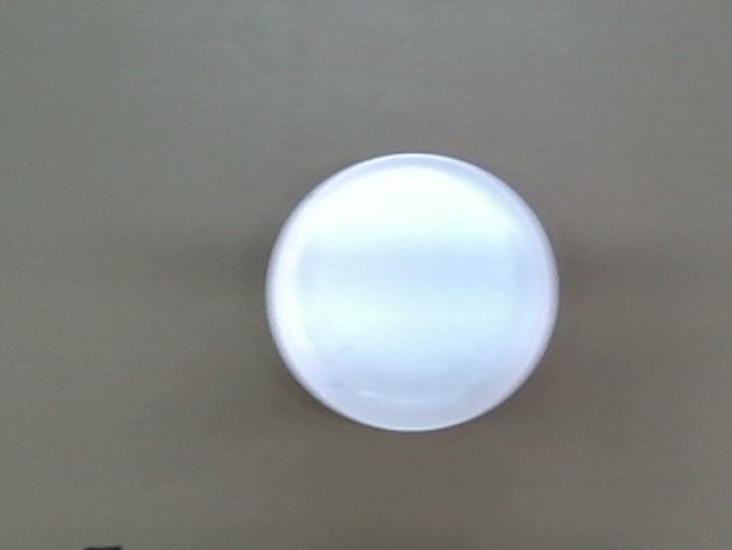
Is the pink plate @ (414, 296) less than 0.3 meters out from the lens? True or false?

False.

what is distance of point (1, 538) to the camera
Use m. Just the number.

0.59

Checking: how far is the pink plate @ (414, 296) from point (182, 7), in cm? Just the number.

23

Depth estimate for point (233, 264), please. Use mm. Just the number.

546

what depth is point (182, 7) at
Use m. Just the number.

0.52

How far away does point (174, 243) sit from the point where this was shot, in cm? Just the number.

54

